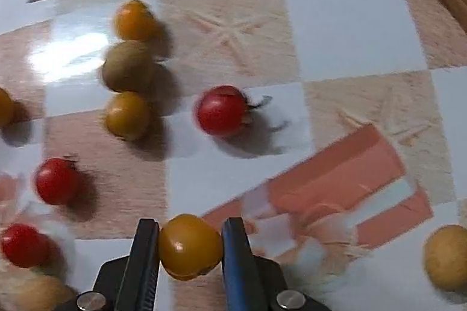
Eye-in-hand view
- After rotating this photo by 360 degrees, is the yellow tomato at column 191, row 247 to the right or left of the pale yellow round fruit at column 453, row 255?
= left
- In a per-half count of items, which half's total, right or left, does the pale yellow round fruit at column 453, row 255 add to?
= right
